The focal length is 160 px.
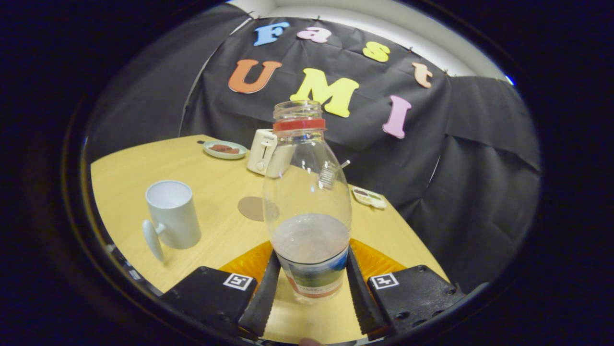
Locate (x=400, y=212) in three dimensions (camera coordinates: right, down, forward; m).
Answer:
(0.603, 0.260, 0.925)

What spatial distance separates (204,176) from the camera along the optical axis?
417 mm

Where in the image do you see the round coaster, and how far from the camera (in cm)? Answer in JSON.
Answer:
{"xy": [253, 208], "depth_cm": 36.4}

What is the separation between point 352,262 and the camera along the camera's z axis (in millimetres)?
97

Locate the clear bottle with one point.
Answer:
(309, 207)

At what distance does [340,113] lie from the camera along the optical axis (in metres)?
0.767

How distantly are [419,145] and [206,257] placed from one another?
43.39 inches

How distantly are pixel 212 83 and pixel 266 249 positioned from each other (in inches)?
47.73

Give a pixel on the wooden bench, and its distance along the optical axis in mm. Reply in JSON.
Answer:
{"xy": [211, 240], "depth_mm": 231}

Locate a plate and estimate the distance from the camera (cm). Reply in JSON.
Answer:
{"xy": [224, 149], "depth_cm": 60.9}

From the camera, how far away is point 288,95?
757mm

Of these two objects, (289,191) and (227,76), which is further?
(227,76)

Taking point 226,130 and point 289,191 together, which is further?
point 226,130

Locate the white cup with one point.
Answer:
[172, 214]

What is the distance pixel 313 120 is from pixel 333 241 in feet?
0.282

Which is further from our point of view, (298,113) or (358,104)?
(358,104)

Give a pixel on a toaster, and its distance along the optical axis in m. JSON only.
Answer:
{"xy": [261, 151], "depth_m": 0.495}

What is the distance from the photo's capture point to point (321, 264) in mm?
93

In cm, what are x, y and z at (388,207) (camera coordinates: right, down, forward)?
(32.6, 13.6, 59.8)

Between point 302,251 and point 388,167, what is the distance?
0.880 metres

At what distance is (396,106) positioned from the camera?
0.732m

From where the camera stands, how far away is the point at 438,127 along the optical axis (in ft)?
2.431

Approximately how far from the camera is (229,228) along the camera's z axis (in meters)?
0.279
